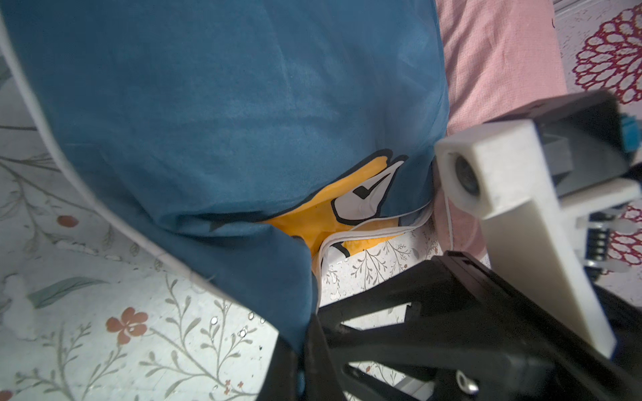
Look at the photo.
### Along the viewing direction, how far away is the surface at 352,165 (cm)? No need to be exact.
I'd estimate 15 cm.

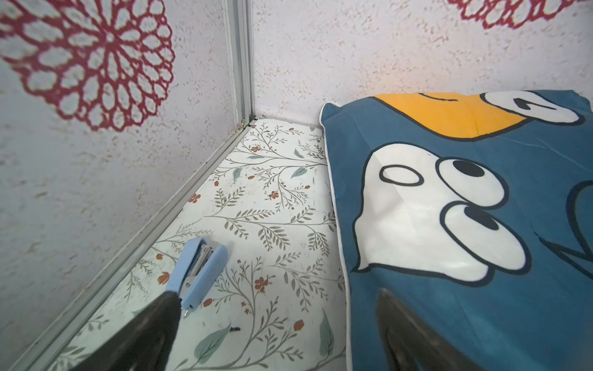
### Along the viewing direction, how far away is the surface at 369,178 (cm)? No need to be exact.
I'd estimate 21 cm.

